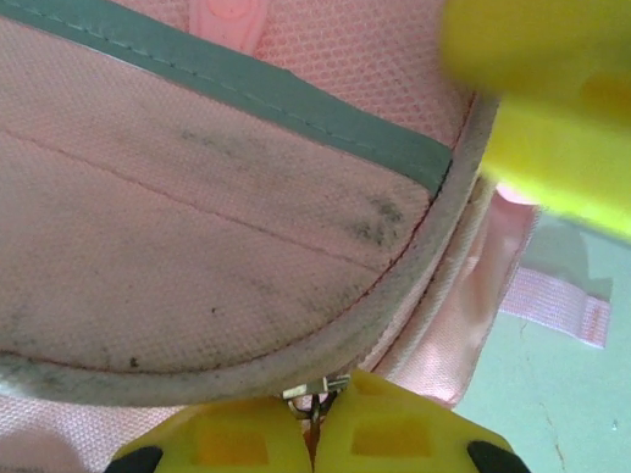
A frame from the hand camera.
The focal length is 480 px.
**Question:** In this picture, how far from the camera is the spot at (314,99) (cm)? Return JSON.
**Answer:** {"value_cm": 8.0}

**Question:** How distant is the spot at (191,145) from the spot at (177,72) (cm)? Return JSON.
**Answer:** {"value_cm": 1.3}

**Question:** Range to the spot at (543,294) (cm)? Return JSON.
**Answer:** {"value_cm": 25.8}

